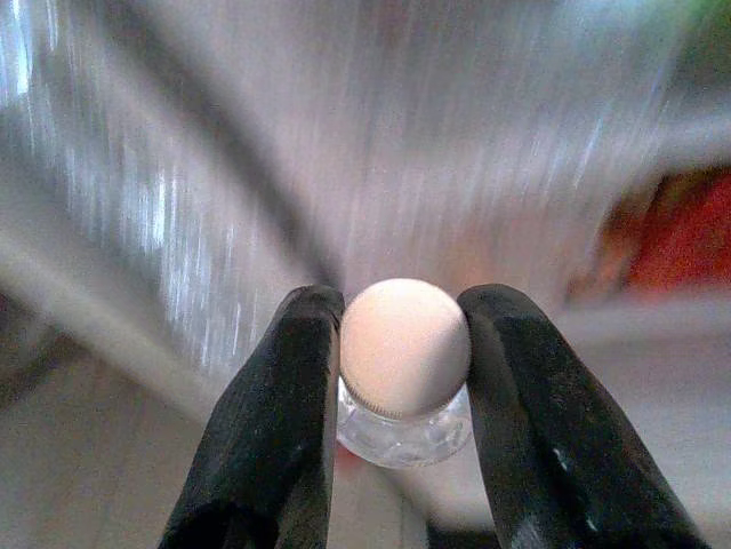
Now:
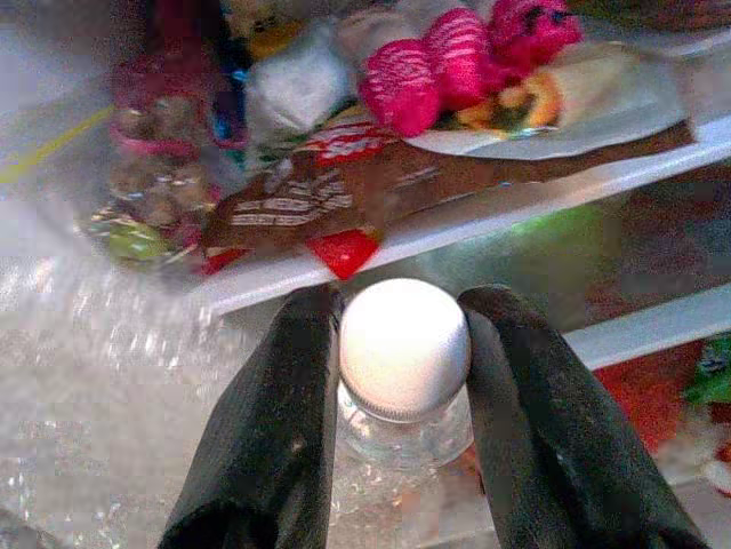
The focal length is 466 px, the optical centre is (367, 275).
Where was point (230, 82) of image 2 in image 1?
out of view
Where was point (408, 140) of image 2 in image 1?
out of view
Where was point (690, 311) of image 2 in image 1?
out of view
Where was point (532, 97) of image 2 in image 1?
out of view
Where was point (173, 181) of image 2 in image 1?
out of view
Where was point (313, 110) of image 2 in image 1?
out of view
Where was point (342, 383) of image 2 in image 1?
moved
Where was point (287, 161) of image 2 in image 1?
out of view
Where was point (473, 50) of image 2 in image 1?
out of view
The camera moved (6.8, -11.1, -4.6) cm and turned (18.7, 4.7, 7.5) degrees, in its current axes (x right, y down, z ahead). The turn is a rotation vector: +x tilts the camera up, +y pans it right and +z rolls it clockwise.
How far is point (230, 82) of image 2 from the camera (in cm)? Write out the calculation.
Match in image 1: out of view, so can't triangulate
Depth by eye ≈ 31.2 cm
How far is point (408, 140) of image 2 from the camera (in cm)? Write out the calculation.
Match in image 1: out of view, so can't triangulate
Depth by eye ≈ 22.1 cm
